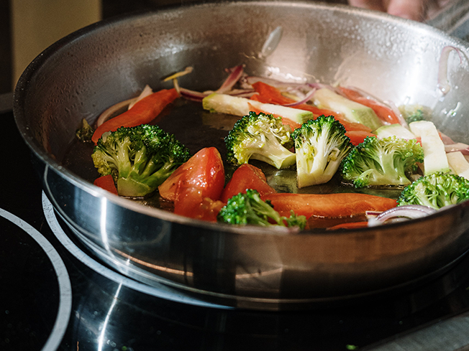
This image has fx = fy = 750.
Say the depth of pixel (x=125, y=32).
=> In camera coordinates, pixel (x=125, y=32) has a depth of 46.5 centimeters.
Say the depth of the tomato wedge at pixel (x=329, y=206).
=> In camera coordinates, the tomato wedge at pixel (x=329, y=206) has a depth of 37.5 centimeters.
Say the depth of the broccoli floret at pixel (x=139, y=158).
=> In camera coordinates, the broccoli floret at pixel (x=139, y=158) has a depth of 38.6 centimeters.
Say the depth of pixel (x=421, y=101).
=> In camera coordinates, pixel (x=421, y=101) has a depth of 47.6 centimeters.
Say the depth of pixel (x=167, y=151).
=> In camera coordinates, pixel (x=167, y=151) has a depth of 39.5 centimeters.
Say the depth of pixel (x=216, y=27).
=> In camera coordinates, pixel (x=216, y=27) has a depth of 49.7 centimeters.
